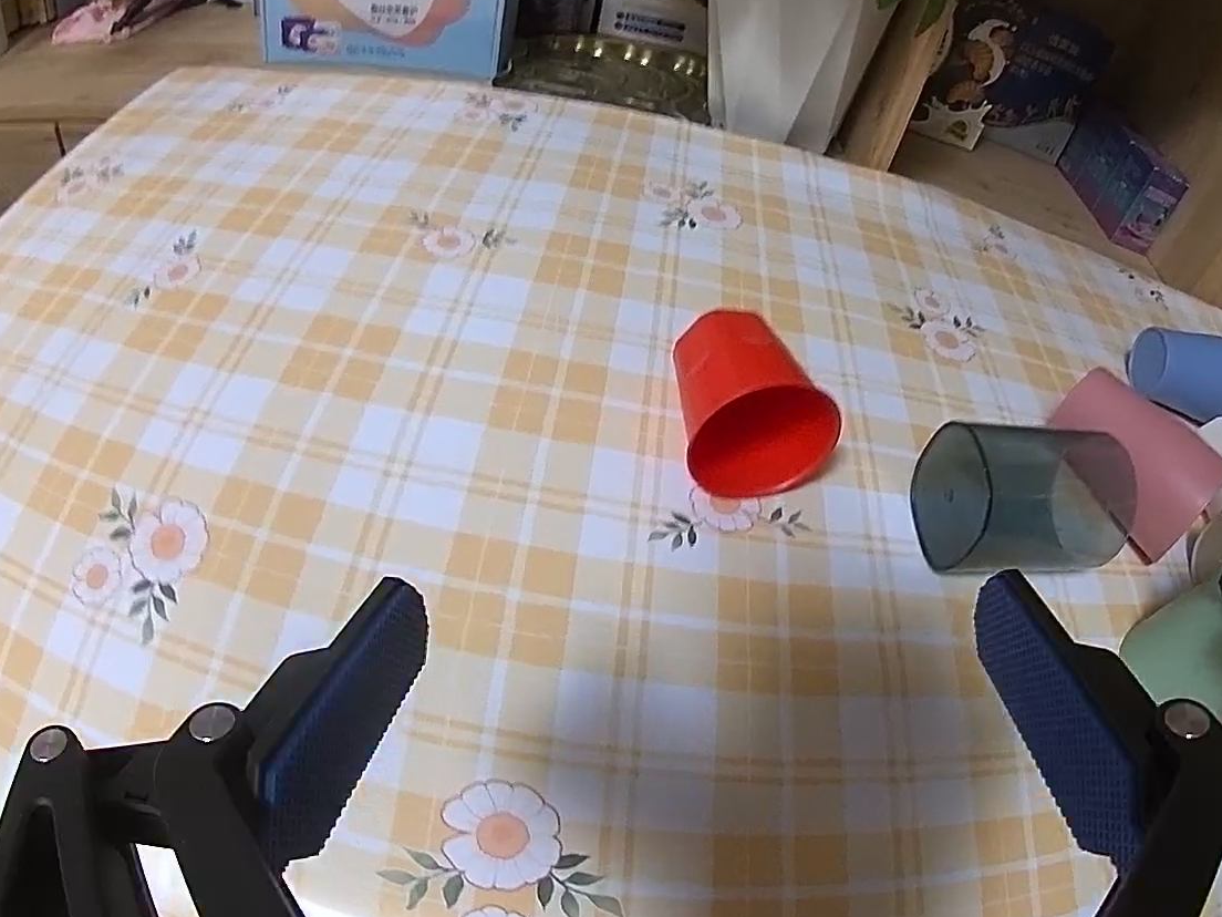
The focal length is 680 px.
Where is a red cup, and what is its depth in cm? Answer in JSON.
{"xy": [759, 429], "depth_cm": 31.4}
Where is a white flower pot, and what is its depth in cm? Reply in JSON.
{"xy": [790, 49], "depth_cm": 50.5}
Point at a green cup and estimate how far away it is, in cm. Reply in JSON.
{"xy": [1197, 649], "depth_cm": 23.4}
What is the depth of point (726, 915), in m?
0.175
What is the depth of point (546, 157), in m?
0.460
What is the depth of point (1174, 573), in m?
0.325
